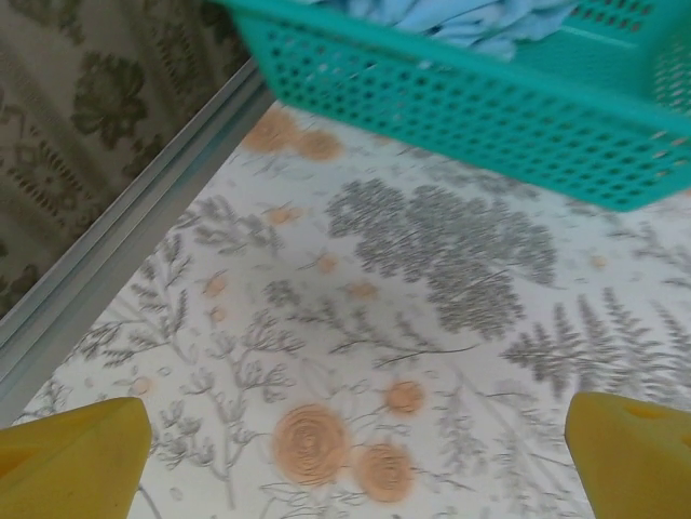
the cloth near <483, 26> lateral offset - Right by 3.8 inches
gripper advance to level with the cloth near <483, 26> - 11.1 inches
